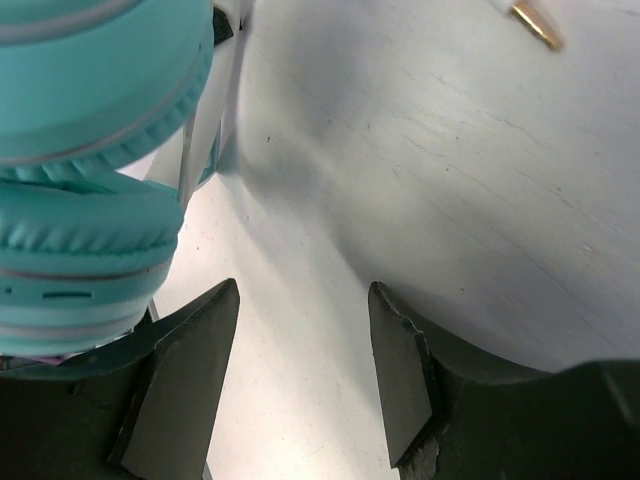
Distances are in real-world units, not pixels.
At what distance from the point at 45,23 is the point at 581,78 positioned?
11.2cm

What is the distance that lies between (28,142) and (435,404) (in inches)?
3.89

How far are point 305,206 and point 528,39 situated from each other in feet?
0.369

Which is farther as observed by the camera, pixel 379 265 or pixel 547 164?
pixel 379 265

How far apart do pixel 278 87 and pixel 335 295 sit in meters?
0.105

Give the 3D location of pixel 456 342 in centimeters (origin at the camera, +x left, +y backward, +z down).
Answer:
(-3.1, -8.8, 2.2)

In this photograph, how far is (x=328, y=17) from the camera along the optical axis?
154 millimetres

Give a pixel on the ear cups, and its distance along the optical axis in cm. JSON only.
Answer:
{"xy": [91, 100], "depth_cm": 8.6}

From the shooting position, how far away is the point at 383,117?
0.447ft

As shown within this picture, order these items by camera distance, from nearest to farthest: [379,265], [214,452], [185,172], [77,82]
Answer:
[77,82] → [379,265] → [185,172] → [214,452]

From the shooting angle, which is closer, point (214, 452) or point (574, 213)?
point (574, 213)

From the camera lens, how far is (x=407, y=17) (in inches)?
4.80

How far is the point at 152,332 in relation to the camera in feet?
0.301

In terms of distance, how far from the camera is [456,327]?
0.397 feet

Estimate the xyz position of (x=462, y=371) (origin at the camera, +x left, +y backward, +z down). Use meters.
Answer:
(-0.024, -0.065, 0.021)

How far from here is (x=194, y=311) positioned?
4.21 inches

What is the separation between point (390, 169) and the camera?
0.448 ft

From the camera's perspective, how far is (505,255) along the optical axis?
105 mm
